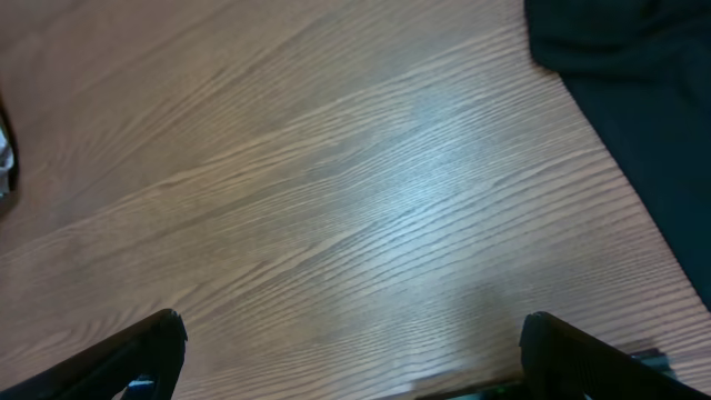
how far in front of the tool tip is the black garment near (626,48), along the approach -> The approach depth from the fingertips to the black garment is about 11.9in.
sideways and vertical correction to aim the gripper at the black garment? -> Aligning the claw with the black garment in the gripper's frame takes 10.3in right and 2.4in up.
